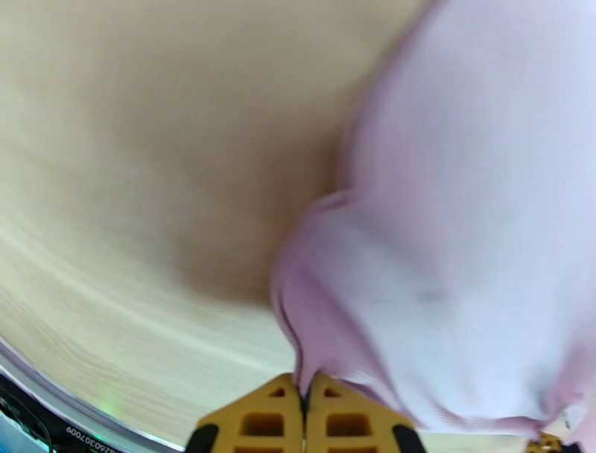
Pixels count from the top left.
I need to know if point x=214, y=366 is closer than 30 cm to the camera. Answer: yes
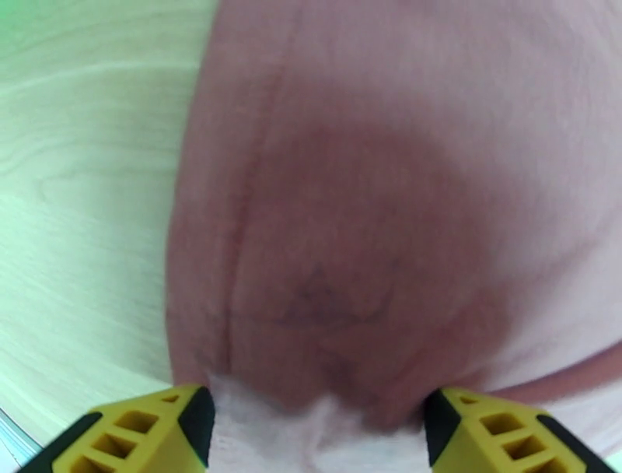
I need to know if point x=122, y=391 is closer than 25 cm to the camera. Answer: yes
